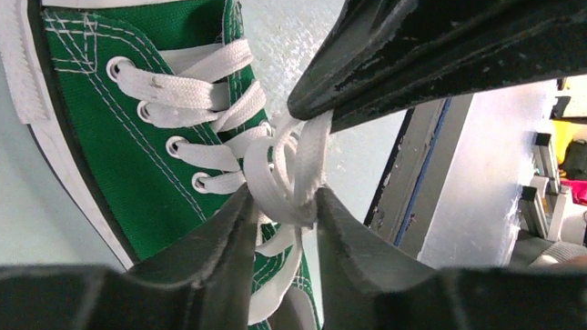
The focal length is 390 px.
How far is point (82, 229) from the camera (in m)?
0.167
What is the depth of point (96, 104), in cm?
13.5
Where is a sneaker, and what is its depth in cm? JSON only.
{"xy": [118, 5], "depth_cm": 12.8}
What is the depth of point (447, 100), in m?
0.432
